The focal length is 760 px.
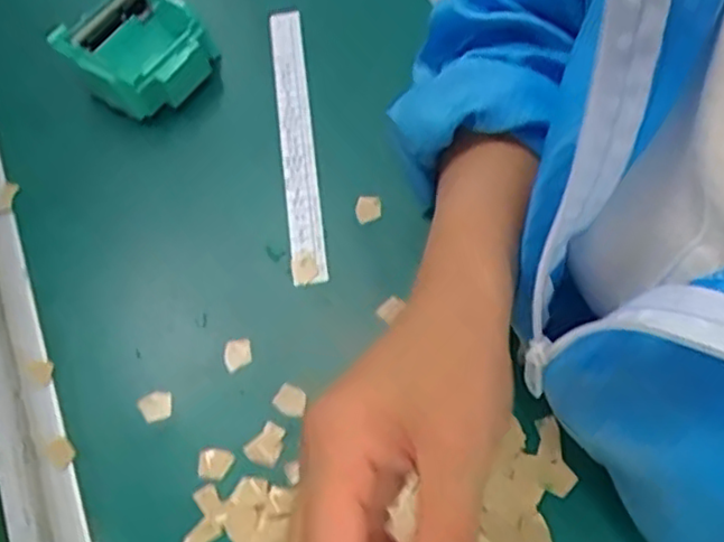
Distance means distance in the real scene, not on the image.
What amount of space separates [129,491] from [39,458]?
5.3 cm

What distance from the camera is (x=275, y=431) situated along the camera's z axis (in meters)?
0.385

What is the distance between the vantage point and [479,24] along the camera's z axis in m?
0.372

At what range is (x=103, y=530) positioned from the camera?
0.363 metres

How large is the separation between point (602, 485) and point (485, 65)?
206mm

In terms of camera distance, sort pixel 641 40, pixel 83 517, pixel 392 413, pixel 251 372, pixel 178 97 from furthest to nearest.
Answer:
pixel 178 97 → pixel 251 372 → pixel 83 517 → pixel 392 413 → pixel 641 40

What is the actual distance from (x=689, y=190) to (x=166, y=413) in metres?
0.276

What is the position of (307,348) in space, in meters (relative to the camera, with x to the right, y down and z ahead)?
(-0.029, 0.041, 0.405)

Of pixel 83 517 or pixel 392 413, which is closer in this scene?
pixel 392 413

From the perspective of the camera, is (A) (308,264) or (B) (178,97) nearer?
(A) (308,264)

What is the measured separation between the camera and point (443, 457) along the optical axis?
0.236m

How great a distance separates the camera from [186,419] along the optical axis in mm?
391

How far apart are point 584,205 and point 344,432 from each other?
106 millimetres

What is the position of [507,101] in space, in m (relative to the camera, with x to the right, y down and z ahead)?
(0.063, -0.074, 0.332)

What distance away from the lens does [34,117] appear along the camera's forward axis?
480 millimetres

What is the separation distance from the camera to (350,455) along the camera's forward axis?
23.6 centimetres

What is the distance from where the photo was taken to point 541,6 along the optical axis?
354mm

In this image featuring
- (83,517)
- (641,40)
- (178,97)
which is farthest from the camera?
(178,97)

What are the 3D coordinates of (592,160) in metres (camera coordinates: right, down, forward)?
(0.071, -0.034, 0.235)

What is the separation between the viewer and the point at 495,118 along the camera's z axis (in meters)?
0.329

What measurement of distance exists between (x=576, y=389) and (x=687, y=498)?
0.054 metres

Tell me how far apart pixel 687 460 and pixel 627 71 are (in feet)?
0.425
